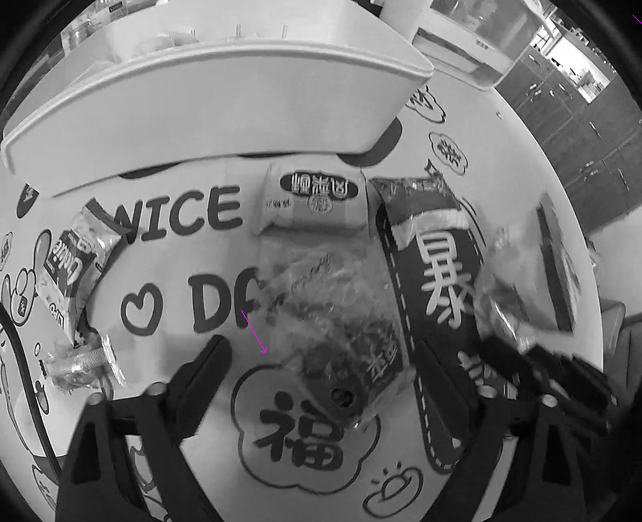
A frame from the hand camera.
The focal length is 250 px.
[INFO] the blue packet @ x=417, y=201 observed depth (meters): 0.14
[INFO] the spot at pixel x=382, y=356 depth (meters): 0.10
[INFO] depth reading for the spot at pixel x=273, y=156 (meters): 0.15
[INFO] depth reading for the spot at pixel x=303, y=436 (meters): 0.11
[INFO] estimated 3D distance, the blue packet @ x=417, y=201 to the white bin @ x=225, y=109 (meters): 0.13
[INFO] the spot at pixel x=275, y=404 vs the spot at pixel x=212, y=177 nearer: spot at pixel x=275, y=404
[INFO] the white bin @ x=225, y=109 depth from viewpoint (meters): 0.10
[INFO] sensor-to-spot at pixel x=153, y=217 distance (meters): 0.12
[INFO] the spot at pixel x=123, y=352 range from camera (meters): 0.10
